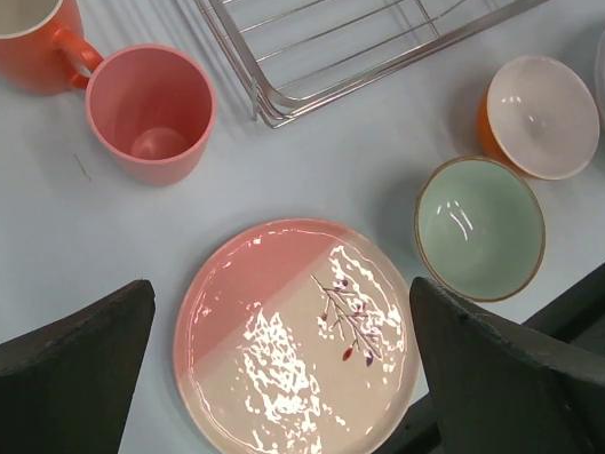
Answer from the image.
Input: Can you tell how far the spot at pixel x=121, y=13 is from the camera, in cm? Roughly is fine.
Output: roughly 38cm
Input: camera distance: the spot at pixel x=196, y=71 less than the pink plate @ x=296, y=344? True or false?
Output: true
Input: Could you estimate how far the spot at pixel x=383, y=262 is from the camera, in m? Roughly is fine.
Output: roughly 0.39m
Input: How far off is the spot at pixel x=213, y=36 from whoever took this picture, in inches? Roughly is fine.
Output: roughly 16in
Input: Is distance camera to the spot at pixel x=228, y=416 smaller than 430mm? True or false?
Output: true
